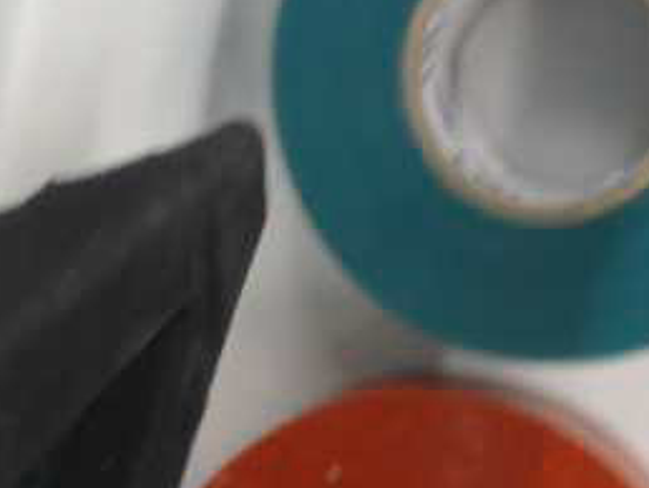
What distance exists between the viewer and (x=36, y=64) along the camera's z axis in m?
0.203

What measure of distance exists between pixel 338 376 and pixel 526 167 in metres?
0.039

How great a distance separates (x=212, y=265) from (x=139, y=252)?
0.019 m

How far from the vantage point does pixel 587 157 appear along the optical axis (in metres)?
0.219

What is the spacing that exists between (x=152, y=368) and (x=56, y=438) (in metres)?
0.028

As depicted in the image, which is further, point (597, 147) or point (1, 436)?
point (597, 147)

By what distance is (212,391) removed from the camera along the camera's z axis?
143 millimetres

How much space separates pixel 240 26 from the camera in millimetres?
230

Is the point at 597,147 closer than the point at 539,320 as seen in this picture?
No

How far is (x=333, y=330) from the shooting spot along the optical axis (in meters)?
0.227

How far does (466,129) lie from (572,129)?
0.050 ft

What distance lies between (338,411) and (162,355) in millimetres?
67

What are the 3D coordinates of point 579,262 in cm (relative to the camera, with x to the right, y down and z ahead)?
(3.1, 0.2, 19.6)

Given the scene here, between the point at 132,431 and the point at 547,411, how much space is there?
8.1 cm

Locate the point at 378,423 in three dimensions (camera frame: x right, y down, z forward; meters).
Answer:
(0.007, 0.022, 0.203)

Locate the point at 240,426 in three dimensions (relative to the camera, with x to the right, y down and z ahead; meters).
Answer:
(-0.012, 0.025, 0.230)

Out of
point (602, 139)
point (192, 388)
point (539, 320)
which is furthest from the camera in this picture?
point (602, 139)

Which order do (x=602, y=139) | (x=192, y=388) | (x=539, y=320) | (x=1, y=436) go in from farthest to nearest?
(x=602, y=139) > (x=539, y=320) > (x=192, y=388) > (x=1, y=436)

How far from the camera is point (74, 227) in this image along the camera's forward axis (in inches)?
5.01

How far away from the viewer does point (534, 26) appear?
21.9cm

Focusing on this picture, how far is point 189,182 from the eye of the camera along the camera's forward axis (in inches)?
5.48

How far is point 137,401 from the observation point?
0.456 feet
